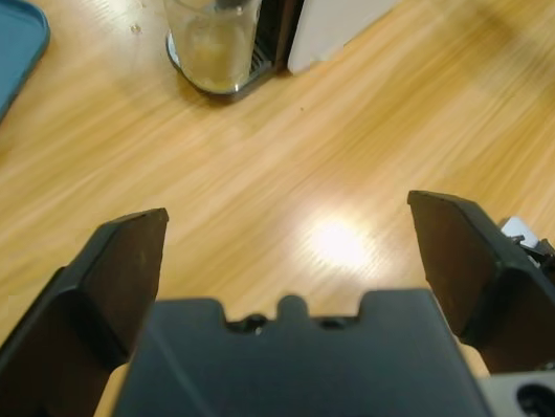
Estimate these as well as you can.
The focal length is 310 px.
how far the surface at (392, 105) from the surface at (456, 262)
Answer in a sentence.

The surface at (392, 105) and the surface at (456, 262) are 310 mm apart.

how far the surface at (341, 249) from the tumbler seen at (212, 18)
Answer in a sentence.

The surface at (341, 249) and the tumbler seen at (212, 18) are 217 mm apart.

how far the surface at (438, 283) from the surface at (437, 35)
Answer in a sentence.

The surface at (438, 283) and the surface at (437, 35) are 413 mm apart.

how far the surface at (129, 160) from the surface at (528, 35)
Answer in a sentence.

The surface at (129, 160) and the surface at (528, 35) are 543 mm apart.

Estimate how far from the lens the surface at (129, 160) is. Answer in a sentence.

The estimated depth of the surface at (129, 160) from the camera is 289 mm.

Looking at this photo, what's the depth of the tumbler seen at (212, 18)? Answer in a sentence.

Seen from the camera, the tumbler seen at (212, 18) lies at a depth of 222 mm.

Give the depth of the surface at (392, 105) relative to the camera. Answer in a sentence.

The surface at (392, 105) sits 360 mm from the camera.

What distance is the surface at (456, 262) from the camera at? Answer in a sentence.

The distance between the lens and the surface at (456, 262) is 91 mm.

